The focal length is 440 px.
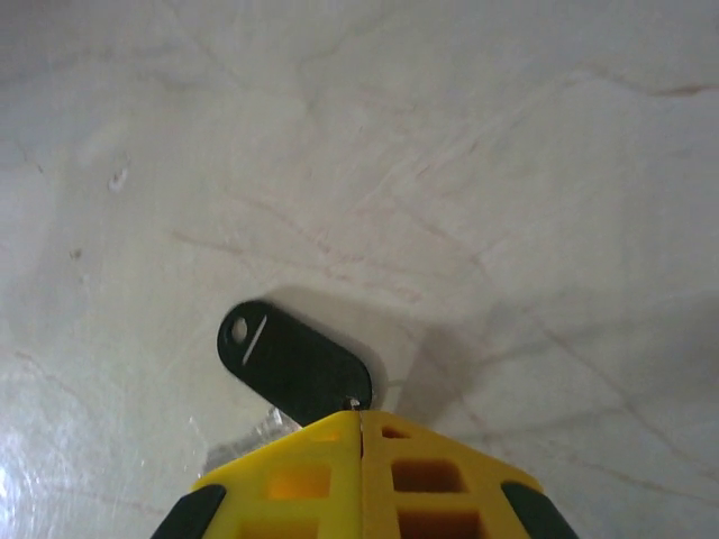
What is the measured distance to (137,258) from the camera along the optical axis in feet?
0.460

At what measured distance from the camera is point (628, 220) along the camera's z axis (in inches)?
3.73

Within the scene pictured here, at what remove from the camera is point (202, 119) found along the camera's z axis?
0.452 feet

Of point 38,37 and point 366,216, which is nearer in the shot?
point 366,216

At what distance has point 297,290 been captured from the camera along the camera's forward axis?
0.393 ft

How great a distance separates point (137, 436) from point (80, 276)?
0.057 m

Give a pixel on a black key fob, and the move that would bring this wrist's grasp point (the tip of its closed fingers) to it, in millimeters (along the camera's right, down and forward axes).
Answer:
(290,362), offset (-18, -11, 23)

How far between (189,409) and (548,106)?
4.91 inches

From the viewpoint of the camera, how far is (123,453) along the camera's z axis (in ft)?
0.437

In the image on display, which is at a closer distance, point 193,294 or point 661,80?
point 661,80

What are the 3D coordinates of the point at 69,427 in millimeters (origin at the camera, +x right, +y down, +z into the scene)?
(-93, 51, 142)

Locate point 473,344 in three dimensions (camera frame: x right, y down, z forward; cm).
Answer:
(2.8, 1.7, 10.3)

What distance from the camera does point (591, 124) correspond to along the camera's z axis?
0.327 ft

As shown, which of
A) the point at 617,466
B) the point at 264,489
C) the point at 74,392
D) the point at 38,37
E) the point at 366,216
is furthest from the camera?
the point at 38,37

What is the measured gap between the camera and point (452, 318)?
0.105 m

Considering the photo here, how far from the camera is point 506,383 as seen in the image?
0.099 m

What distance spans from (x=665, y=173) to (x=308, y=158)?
0.085 m

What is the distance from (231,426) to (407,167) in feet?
0.277
